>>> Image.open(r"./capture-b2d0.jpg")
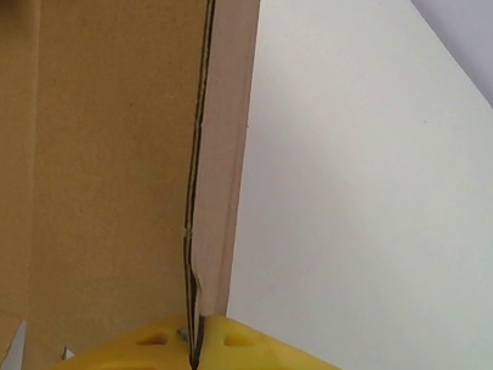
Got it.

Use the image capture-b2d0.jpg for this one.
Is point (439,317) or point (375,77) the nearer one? Point (439,317)
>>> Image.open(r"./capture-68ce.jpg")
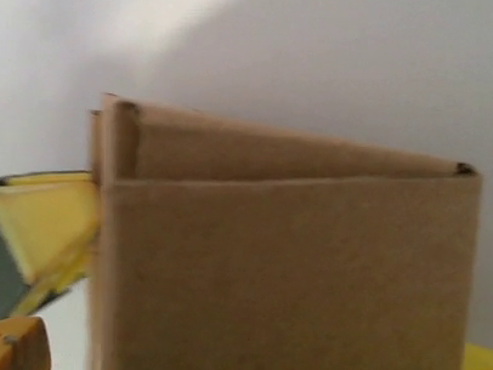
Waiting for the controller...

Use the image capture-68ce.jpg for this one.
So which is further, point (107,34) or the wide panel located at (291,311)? Point (107,34)
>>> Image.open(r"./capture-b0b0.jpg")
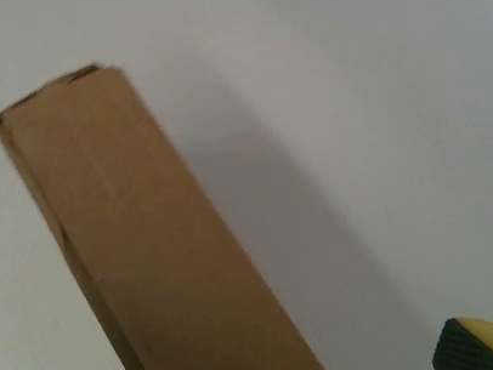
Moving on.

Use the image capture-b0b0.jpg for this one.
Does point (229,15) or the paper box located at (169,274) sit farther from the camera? Point (229,15)
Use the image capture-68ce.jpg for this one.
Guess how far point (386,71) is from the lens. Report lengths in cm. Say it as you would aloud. Thirteen centimetres
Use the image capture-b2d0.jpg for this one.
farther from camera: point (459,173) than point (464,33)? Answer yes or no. No
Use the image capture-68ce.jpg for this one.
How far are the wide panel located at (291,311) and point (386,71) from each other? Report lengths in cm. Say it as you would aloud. Nine centimetres
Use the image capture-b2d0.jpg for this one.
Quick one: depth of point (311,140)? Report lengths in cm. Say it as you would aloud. Thirty-five centimetres
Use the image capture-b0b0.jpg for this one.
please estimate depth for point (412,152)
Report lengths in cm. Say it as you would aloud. Twenty-six centimetres
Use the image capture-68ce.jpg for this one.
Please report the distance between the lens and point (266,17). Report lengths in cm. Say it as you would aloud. Sixteen centimetres
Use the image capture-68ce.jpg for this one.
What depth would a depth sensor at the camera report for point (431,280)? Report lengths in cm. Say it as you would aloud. Six centimetres
